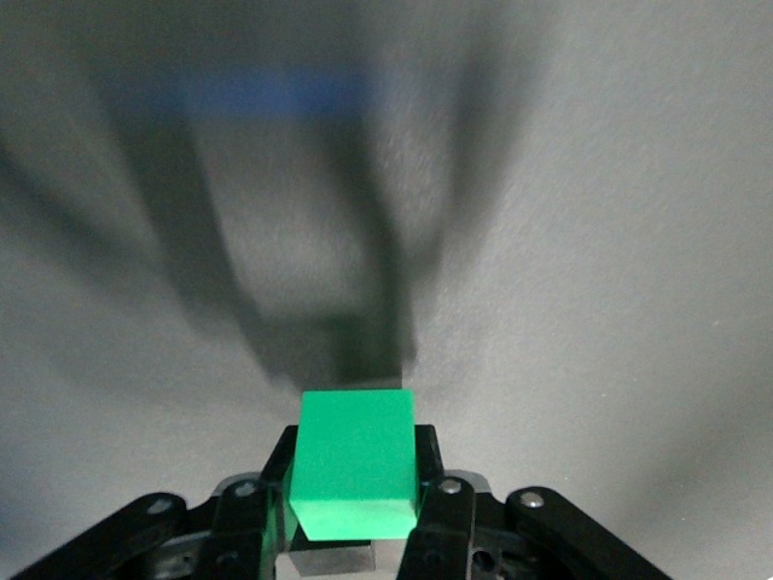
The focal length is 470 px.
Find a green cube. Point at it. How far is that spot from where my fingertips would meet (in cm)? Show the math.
Where the fingertips would meet: pixel (360, 472), depth ≈ 16.4 cm
Green cube: pixel (353, 486), depth ≈ 12.9 cm
Forward = object depth - fingertip depth = 12.9 - 16.4 = -3.5 cm
Right of the fingertips ≈ 0.0 cm
Down from the fingertips ≈ -0.9 cm
Distance = √(forward² + right² + down²) = √((-3.5)² + 0.0² + (-0.9)²) = 3.6 cm
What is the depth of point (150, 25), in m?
0.09
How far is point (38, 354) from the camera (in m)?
0.15
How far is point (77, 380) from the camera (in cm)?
16.4
